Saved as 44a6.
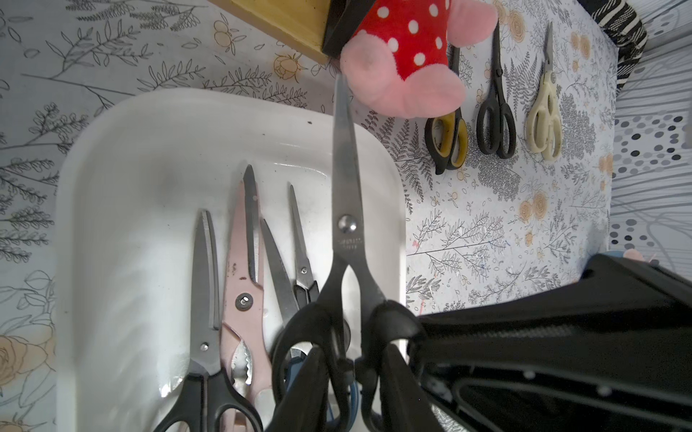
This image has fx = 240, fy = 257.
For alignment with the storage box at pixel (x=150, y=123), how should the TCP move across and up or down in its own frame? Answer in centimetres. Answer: The planar move that aligns the end effector with the storage box at pixel (x=150, y=123) is 8.7 cm to the left and 7.4 cm up.
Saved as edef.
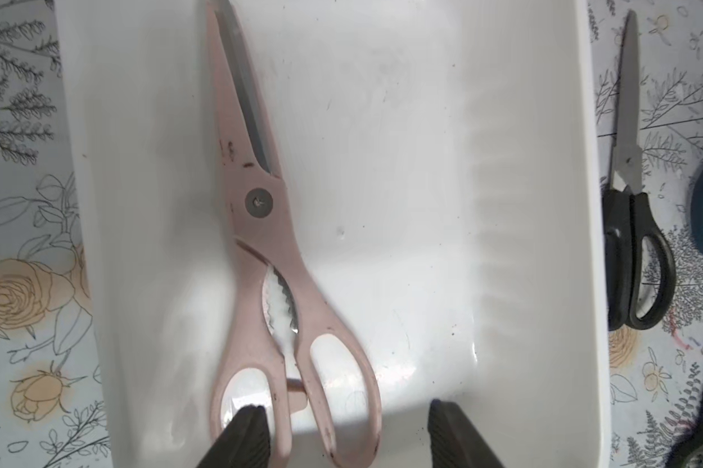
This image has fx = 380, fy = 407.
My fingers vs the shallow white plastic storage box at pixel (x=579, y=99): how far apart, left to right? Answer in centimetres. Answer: With respect to the gripper tips, the lateral displacement of the shallow white plastic storage box at pixel (x=579, y=99) is 8.6 cm to the right.
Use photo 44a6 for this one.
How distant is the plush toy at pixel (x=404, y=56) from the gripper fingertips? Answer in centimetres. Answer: Measured from the fingertips, the plush toy at pixel (x=404, y=56) is 18.0 cm away.
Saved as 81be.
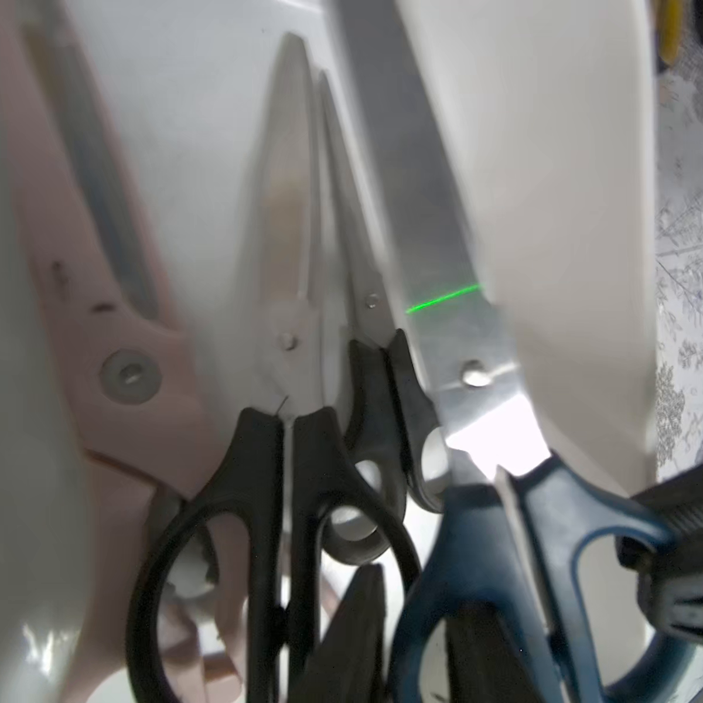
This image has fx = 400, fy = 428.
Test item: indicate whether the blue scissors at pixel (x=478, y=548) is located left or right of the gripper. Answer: To bring the tool in line with the blue scissors at pixel (x=478, y=548), nudge it right.
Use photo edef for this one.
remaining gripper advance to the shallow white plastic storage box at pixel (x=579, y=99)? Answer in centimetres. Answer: For the fingertips to be even with the shallow white plastic storage box at pixel (x=579, y=99), the arm must advance 7.7 cm.
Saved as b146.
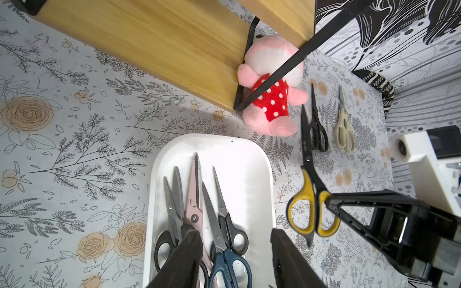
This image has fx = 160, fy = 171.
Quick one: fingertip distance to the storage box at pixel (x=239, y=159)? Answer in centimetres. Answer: The storage box at pixel (x=239, y=159) sits 18.8 cm from the gripper's fingertips.
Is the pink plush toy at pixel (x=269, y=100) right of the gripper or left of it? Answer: The pink plush toy at pixel (x=269, y=100) lies to the gripper's right.
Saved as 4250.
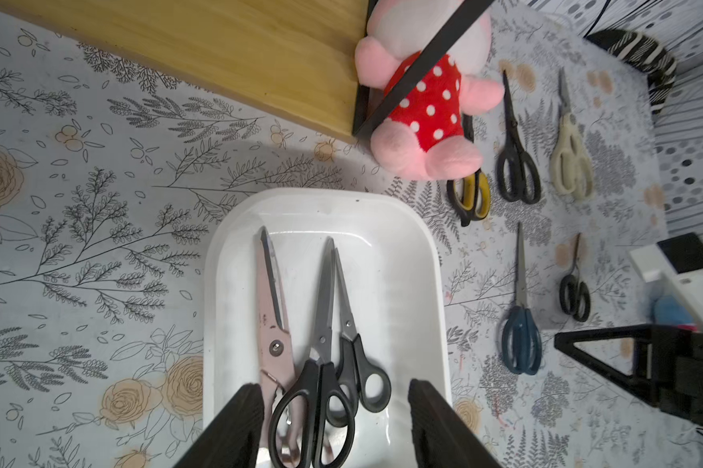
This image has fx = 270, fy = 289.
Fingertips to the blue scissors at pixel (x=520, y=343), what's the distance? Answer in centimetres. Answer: Straight-line range from the fingertips to the blue scissors at pixel (x=520, y=343): 32.5 cm.
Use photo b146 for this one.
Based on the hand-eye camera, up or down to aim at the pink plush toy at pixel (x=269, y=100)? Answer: Per the wrist feed, pointing the jaws at the pink plush toy at pixel (x=269, y=100) needs a move up.
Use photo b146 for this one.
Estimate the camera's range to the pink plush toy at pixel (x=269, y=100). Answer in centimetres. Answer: The distance between the lens and the pink plush toy at pixel (x=269, y=100) is 27.6 cm.
